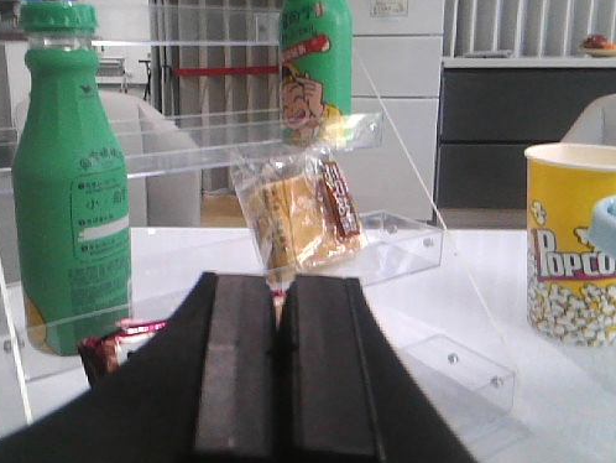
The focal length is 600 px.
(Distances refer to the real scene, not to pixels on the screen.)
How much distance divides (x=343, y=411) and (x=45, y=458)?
0.114 feet

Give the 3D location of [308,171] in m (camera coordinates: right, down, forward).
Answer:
(0.001, -0.048, 0.484)

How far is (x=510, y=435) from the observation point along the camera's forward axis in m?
0.48

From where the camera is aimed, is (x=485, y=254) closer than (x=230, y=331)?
No

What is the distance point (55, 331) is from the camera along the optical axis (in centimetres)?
35.6

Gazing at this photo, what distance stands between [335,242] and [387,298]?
0.838 ft

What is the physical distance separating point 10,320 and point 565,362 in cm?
47.2

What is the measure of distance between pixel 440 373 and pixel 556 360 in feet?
0.37

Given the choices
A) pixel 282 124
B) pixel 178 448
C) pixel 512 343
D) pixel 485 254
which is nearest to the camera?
pixel 178 448

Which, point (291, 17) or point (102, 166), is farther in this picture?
point (291, 17)

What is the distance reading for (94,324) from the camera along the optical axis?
0.36 meters

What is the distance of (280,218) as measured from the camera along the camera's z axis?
0.46 meters

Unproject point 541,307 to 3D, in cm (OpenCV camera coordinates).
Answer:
(23.0, 7.4, 62.3)

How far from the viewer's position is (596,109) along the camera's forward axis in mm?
1669

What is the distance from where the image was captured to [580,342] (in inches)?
23.86

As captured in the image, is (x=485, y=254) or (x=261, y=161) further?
(x=485, y=254)

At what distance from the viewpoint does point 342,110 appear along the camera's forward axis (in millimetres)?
533

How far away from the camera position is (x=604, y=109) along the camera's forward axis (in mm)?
1663

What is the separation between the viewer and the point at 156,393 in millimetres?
78

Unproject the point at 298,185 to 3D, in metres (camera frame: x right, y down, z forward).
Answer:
(-0.007, -0.036, 0.474)

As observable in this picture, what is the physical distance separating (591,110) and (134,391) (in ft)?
5.95

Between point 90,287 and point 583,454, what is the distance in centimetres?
35.8

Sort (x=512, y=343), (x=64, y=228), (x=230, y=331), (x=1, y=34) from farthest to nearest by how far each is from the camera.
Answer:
(x=512, y=343), (x=1, y=34), (x=64, y=228), (x=230, y=331)
